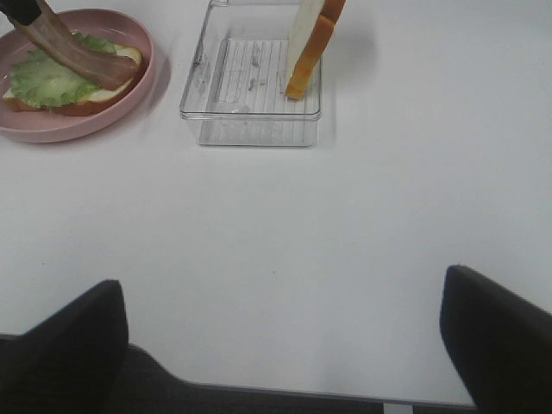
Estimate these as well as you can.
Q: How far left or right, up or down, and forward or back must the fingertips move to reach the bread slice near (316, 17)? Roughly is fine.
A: 4 centimeters right, 8 centimeters up and 31 centimeters forward
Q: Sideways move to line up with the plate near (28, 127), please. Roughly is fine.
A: 25 centimeters left
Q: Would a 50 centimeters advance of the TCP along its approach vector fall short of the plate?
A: no
